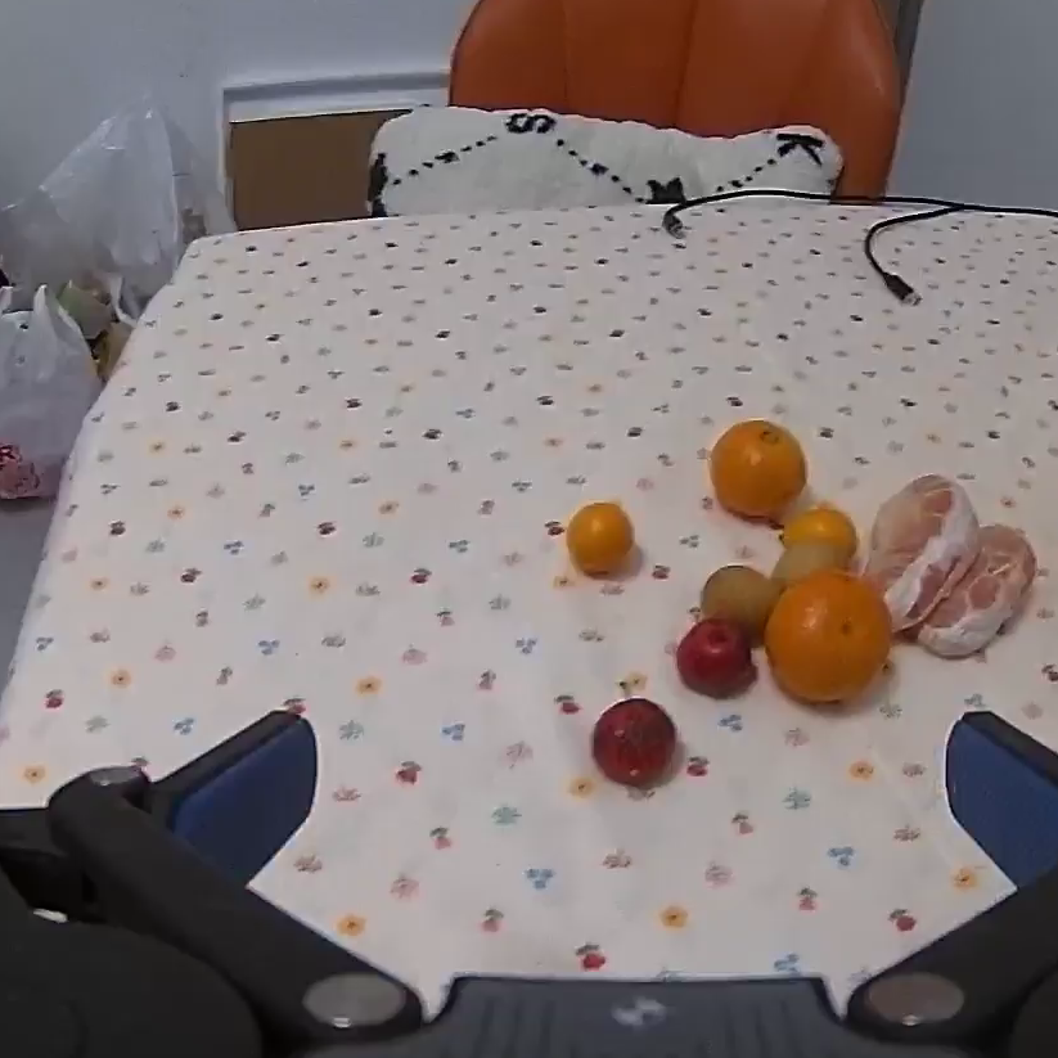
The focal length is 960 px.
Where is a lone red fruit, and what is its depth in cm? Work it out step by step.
Position in the image: (634, 742)
Edges: (634, 698), (634, 788)
Size in the image = 788 - 698 = 90 px
Actual size ≈ 2.7 cm
Depth = focal length * actual size / size in the image = 960 * 2.7 / 90 = 28.8 cm
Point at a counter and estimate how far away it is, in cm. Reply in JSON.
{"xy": [387, 455], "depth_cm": 39.7}
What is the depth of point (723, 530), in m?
0.377
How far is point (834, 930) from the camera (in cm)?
24.7
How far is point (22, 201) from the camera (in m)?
1.327
